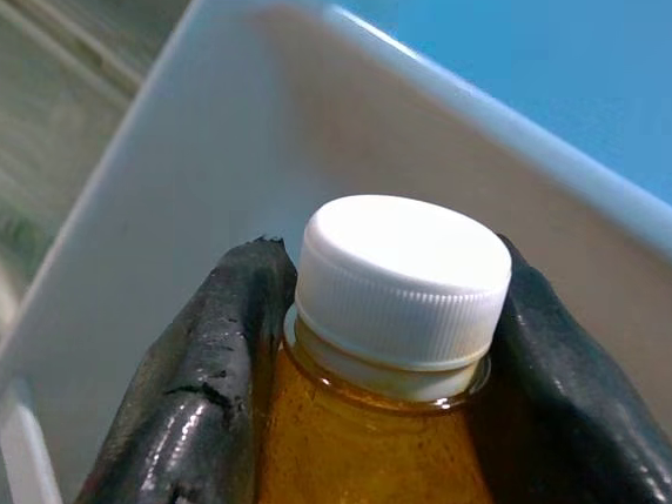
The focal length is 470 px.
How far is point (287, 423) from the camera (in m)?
0.07
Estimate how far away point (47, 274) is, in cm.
19.2
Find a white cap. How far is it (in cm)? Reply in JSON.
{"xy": [403, 262], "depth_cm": 6.2}
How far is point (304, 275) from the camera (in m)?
0.07
